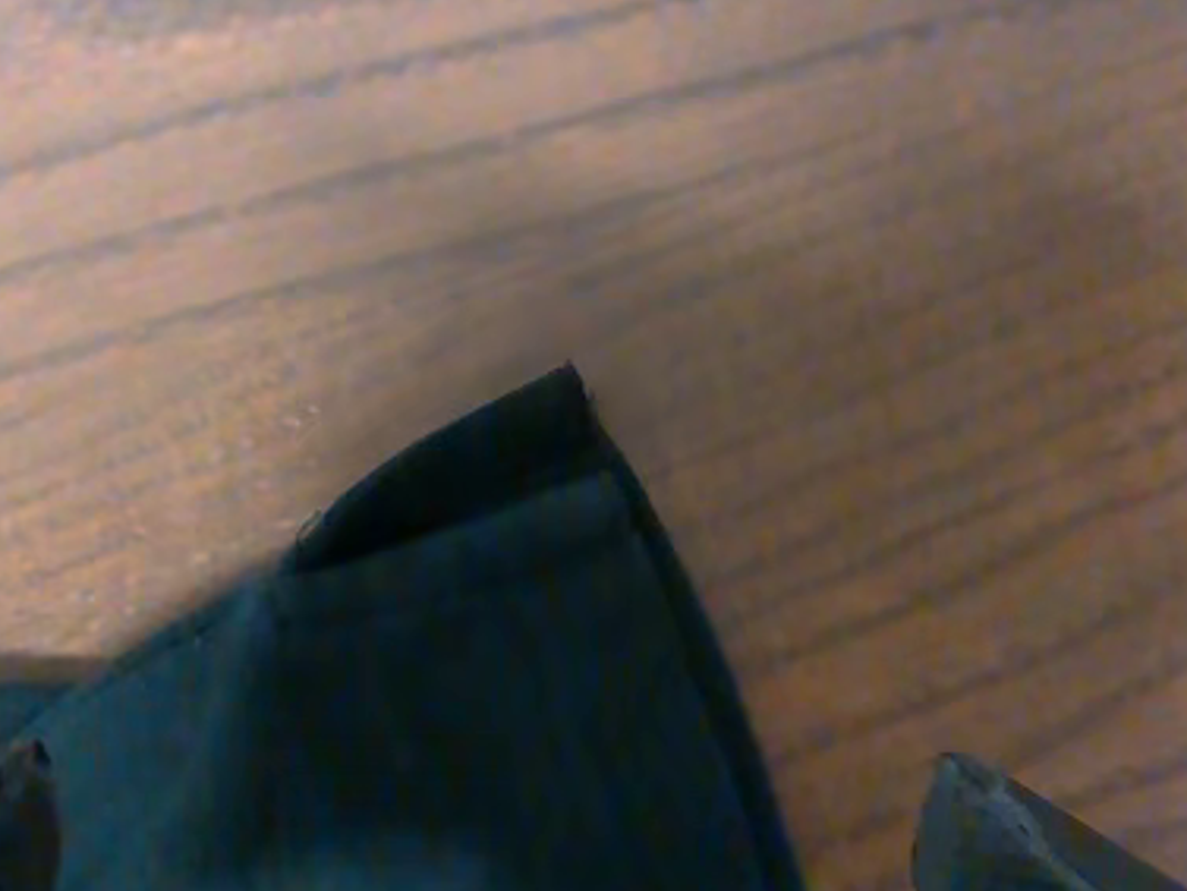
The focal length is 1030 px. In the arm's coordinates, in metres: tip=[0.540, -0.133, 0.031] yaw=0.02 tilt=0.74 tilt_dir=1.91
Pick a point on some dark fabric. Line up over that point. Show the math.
Dark fabric: pixel (417, 807)
Where the gripper would land: (566, 809)
Error right in the image ≈ -0.019 m
Error up in the image ≈ 0.000 m
Image right, in the arm's axes = (cos(yaw), sin(yaw)) = (cos(0.02), sin(0.02)) = (1.000, 0.020)
Image up, in the arm's axes = (-sin(yaw), cos(yaw)) = (-0.020, 1.000)
Move = error right * image right + error up * image up = -0.019 * (1.000, 0.020) + 0.000 * (-0.020, 1.000) = (-0.019, 0.000) m
Goal = tip + move = (0.540, -0.133) + (-0.019, 0.000) = (0.521, -0.133) m
Distance to move = sqrt((-0.019)^2 + 0.000^2) = 0.019 m
Lined up before moving (within 0.02 m)? 0.019 < 0.02, so yes
